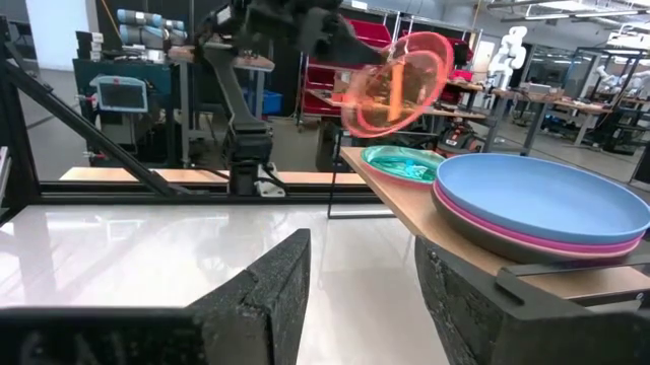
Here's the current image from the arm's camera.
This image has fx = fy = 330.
Query: What is the depth value of point 557,191?
[A] 1.8 metres
[B] 0.2 metres
[C] 0.4 metres
[D] 0.8 metres
Result: C
Query: In this picture, how far from the camera is the cyan plate at 403,160?
[A] 0.3 metres
[B] 0.6 metres
Result: B
Query: Which of point 139,136 and point 610,148 is the camera farther from?
[A] point 139,136
[B] point 610,148
Result: B
Query: what's the gap in depth from point 5,260 to point 335,88
[A] 2.8 metres
[B] 1.8 metres
Result: A
Query: Is point 545,26 nearer to the camera than point 176,29, or the other way round?
[A] point 176,29
[B] point 545,26
Result: A
